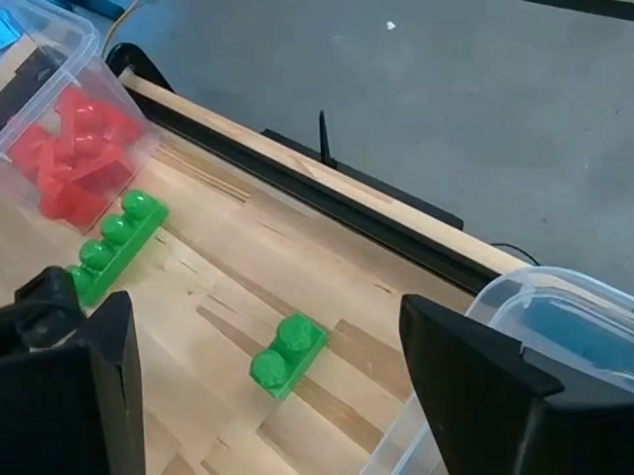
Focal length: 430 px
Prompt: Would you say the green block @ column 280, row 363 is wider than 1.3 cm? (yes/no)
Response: Yes.

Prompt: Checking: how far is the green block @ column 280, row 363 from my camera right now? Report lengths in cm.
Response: About 31.8 cm.

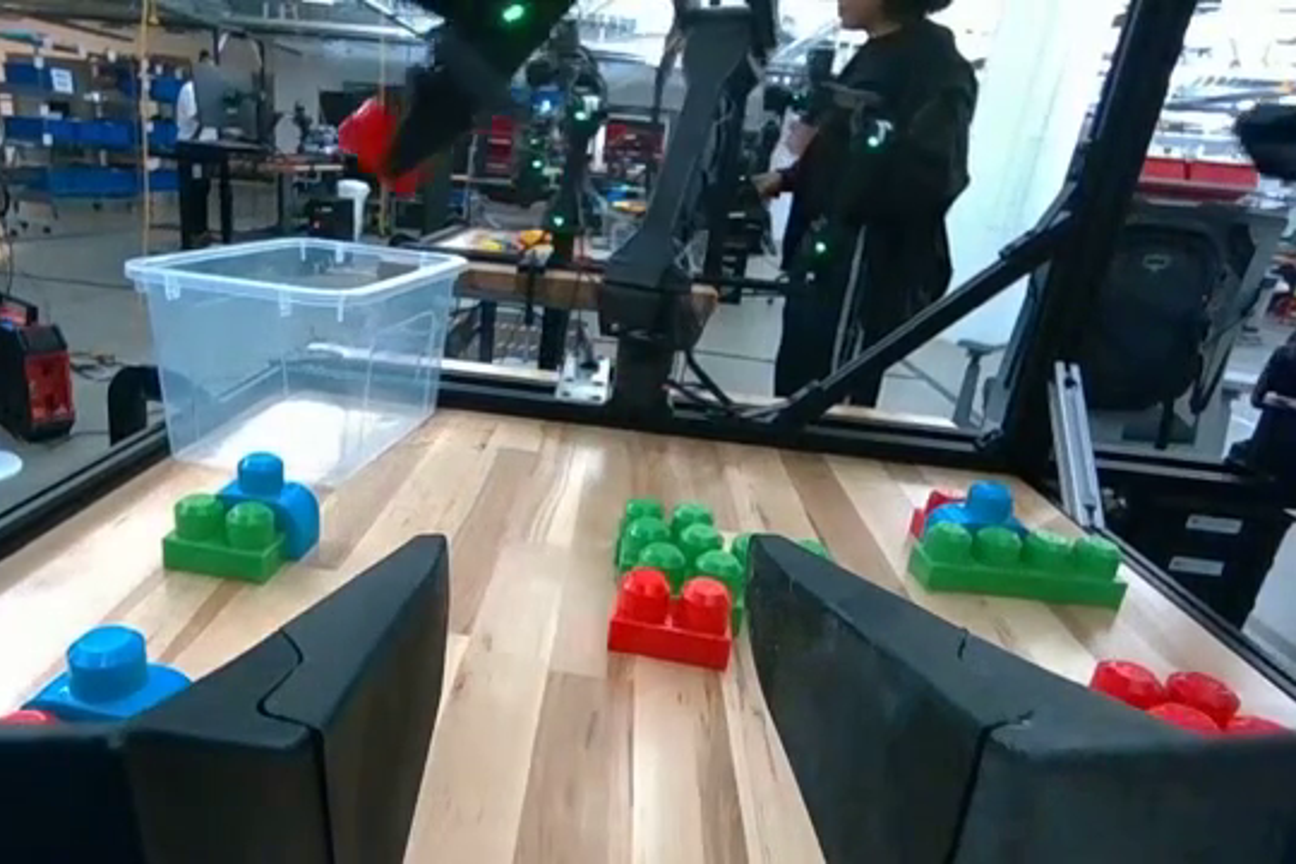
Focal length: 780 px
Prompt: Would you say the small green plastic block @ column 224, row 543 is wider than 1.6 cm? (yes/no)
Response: Yes.

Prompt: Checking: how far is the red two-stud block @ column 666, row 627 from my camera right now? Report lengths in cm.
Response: About 40.5 cm.

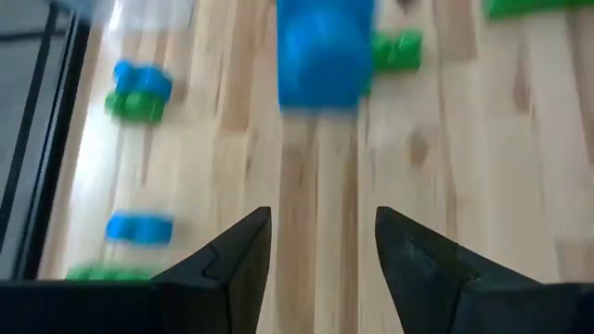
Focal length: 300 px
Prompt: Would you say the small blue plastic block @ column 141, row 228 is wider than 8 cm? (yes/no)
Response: No.

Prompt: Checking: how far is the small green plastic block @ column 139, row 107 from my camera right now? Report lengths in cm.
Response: About 36.9 cm.

